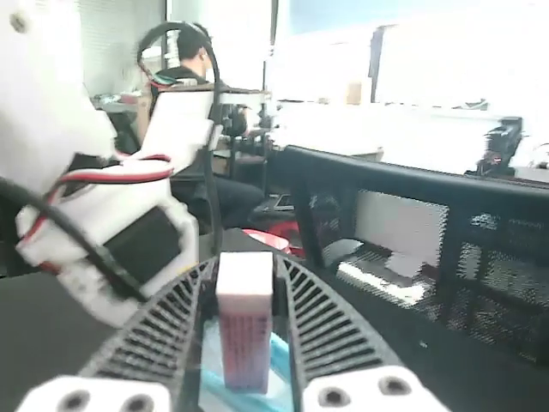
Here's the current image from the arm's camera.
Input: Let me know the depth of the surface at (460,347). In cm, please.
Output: The camera is 42.3 centimetres from the surface at (460,347).
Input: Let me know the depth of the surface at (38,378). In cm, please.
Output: The camera is 37.4 centimetres from the surface at (38,378).
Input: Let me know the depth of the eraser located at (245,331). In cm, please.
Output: The camera is 12.5 centimetres from the eraser located at (245,331).
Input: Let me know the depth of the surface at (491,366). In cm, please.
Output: The camera is 39.6 centimetres from the surface at (491,366).
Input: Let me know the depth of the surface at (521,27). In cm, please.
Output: The camera is 193.9 centimetres from the surface at (521,27).
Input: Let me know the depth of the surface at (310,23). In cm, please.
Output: The camera is 281.4 centimetres from the surface at (310,23).
